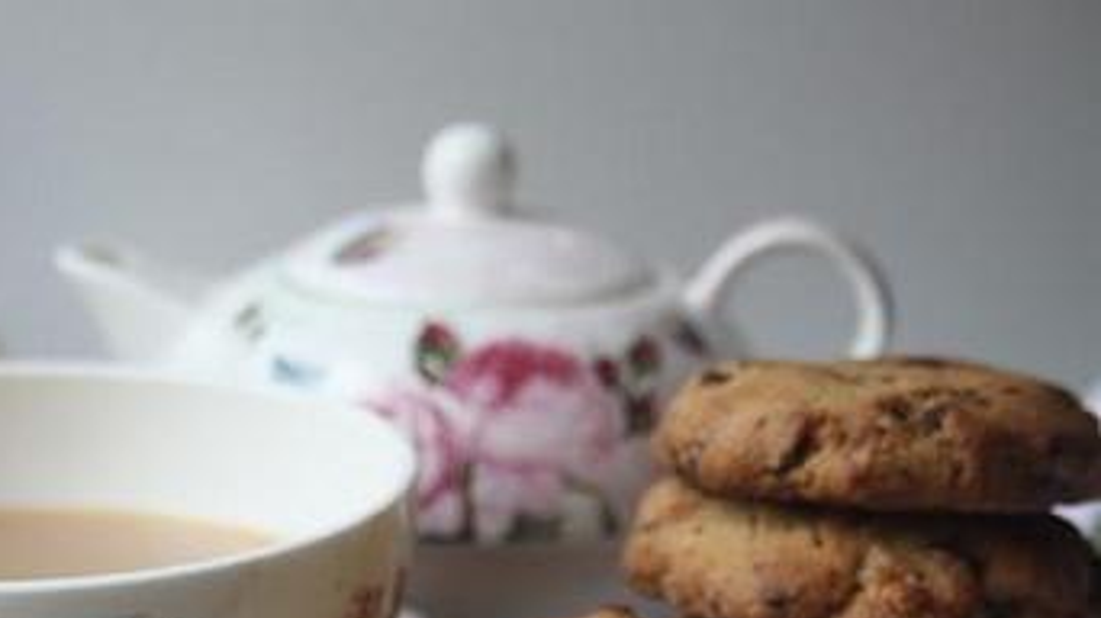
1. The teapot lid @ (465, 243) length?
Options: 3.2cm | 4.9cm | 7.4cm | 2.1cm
7.4cm
